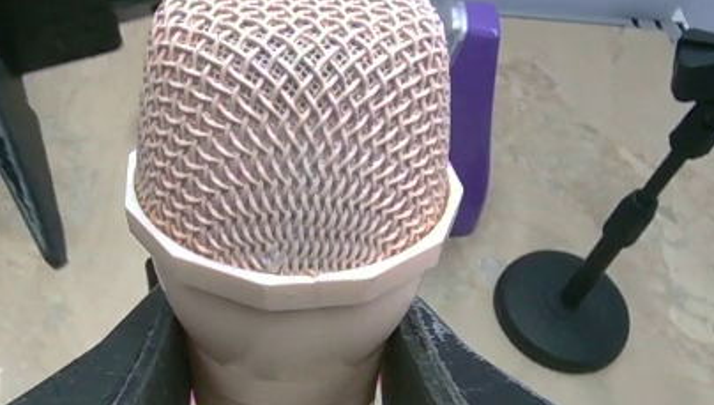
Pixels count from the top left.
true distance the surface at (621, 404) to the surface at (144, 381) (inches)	22.6
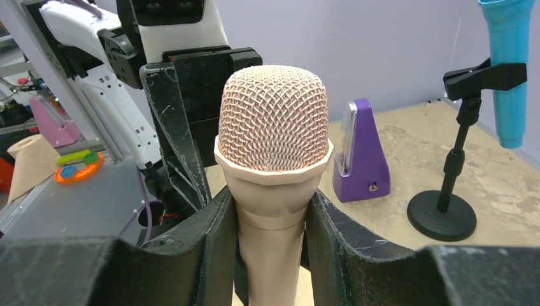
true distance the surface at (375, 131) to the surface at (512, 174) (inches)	12.4
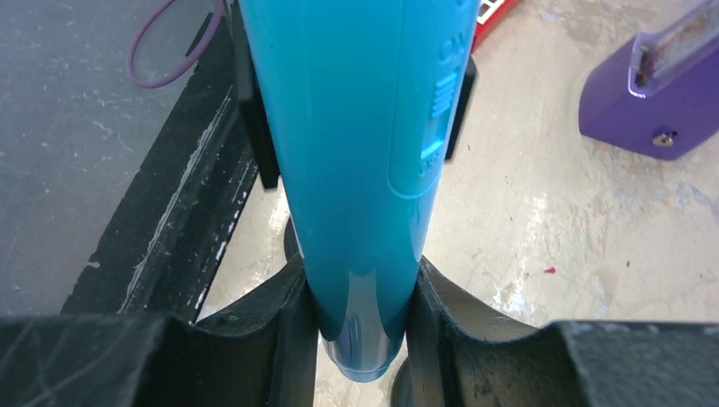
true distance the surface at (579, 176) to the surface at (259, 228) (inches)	12.8
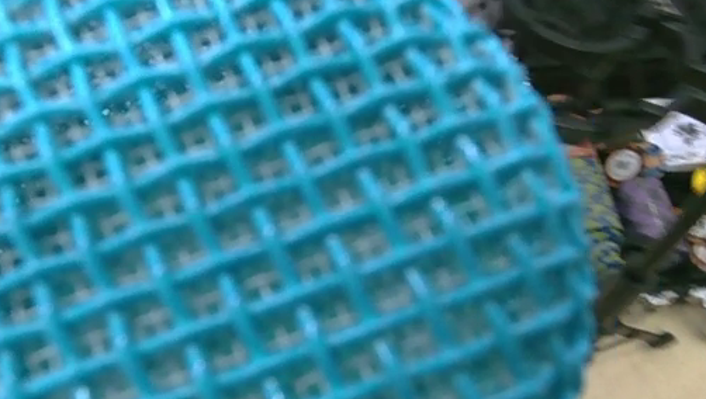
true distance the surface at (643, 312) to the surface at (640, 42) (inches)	13.2
